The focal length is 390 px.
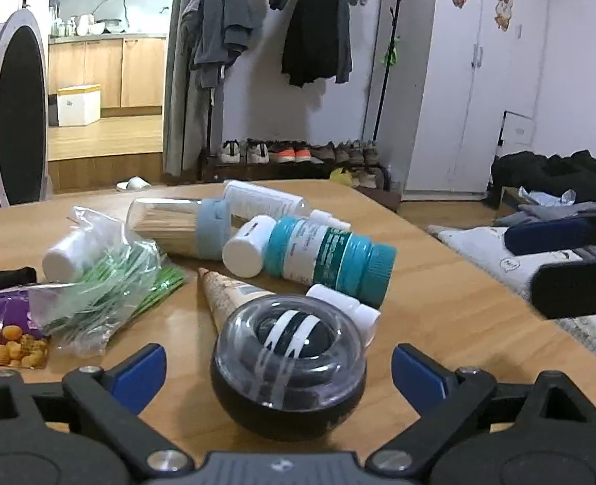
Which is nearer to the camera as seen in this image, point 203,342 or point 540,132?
point 203,342

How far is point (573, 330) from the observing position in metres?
0.426

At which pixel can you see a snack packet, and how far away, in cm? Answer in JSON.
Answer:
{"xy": [11, 335], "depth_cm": 17.9}

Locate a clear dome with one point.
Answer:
(287, 366)

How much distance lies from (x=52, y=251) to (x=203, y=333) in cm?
12.6

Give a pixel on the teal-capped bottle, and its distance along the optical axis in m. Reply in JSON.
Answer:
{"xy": [331, 258], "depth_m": 0.268}

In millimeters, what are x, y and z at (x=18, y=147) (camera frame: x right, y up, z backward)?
(-1201, 430, -1306)

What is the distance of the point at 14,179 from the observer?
130.4 cm

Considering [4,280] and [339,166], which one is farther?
[339,166]

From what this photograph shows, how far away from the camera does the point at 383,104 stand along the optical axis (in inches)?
85.57

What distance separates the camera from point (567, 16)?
1.854 metres

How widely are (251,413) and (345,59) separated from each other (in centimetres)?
183.5

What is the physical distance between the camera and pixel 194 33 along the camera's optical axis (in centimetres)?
153.5

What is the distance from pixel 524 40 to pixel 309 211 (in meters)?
2.613

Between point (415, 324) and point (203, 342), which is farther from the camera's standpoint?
point (415, 324)

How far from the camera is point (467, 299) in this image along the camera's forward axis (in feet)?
1.007

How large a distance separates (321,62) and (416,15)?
707mm

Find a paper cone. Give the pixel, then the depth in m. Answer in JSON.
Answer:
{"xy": [228, 296], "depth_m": 0.224}

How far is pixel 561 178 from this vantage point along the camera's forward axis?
1166 mm

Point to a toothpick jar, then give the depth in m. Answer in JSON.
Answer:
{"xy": [181, 227], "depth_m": 0.287}

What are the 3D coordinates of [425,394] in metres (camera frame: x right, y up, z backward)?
(0.041, -0.048, -0.110)

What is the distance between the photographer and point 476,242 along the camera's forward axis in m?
0.640
